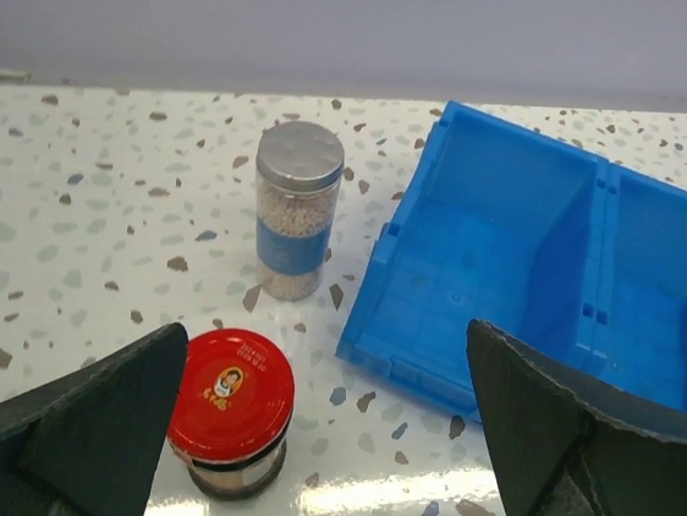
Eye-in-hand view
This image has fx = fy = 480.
**Question:** Which one is less deep in the scene, the loose red-capped jar located at (232, 400) or the surface at (363, 475)?
(A) the loose red-capped jar located at (232, 400)
(B) the surface at (363, 475)
**Answer:** A

**Question:** depth of the surface at (538, 270)
(A) 94.2cm
(B) 44.2cm
(C) 20.7cm
**Answer:** B

**Question:** how far away is the surface at (448, 121) from the camera in this shot
(A) 9.4cm
(B) 19.7cm
(C) 41.2cm
**Answer:** C

**Question:** Distance of the surface at (315, 467) from the lens?
(A) 34.0cm
(B) 9.4cm
(C) 4.9cm
(D) 17.9cm
**Answer:** A

**Question:** What is the distance between the surface at (448, 121) and the loose red-capped jar located at (232, 400), measured point to point?
(A) 29.9cm
(B) 14.0cm
**Answer:** A

**Question:** Taking depth into account, what's the distance between the surface at (315, 467) and the surface at (538, 270)?
(A) 26.5cm
(B) 56.3cm
**Answer:** A

